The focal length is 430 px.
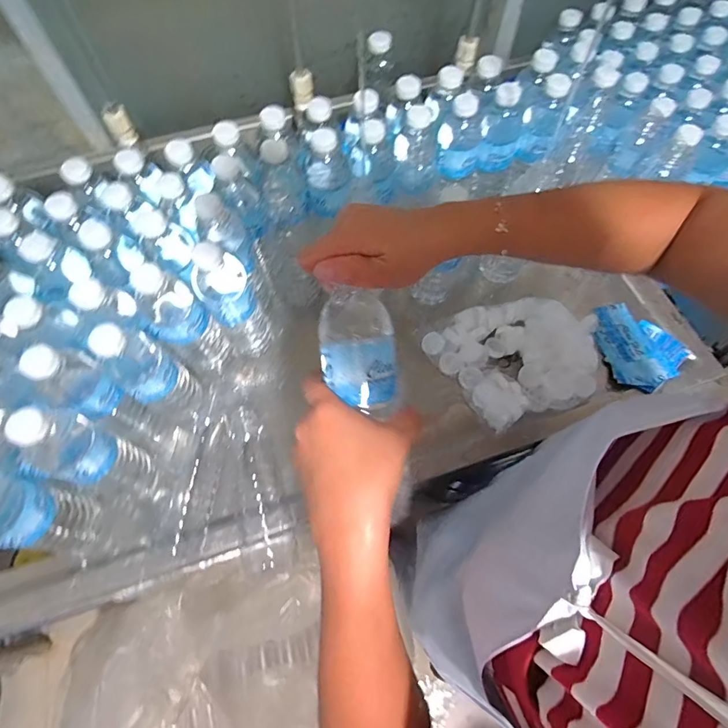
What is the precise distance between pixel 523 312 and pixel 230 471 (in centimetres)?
46.4

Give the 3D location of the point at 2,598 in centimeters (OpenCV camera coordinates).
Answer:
(-41.0, 26.6, 48.6)

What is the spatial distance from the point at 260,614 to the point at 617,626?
2.372 feet

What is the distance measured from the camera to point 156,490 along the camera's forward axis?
0.558 meters

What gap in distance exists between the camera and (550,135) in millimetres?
598

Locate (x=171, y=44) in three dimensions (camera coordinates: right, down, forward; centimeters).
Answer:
(-30.8, -51.2, 68.5)

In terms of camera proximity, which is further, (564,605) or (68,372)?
(68,372)

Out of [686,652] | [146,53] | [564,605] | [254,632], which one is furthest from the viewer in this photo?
[254,632]

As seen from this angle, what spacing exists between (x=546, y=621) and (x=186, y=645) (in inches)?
27.77

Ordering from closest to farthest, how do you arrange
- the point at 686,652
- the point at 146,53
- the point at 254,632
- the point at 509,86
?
the point at 686,652, the point at 509,86, the point at 146,53, the point at 254,632

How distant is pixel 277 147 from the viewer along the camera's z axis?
545 mm

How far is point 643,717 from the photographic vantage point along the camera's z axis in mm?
180

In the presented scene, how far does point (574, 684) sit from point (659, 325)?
1.917 ft

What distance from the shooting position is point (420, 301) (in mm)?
646

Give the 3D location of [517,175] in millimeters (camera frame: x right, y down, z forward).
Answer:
(237, -291, 660)

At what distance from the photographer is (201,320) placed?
518mm

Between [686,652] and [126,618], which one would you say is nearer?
[686,652]

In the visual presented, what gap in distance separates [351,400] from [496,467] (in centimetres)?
31.3

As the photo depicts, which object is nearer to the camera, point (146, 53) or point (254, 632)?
point (146, 53)

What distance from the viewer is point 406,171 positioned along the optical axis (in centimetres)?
58.8

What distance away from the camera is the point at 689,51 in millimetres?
673

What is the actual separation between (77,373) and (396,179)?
462 millimetres

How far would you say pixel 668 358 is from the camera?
1.977ft
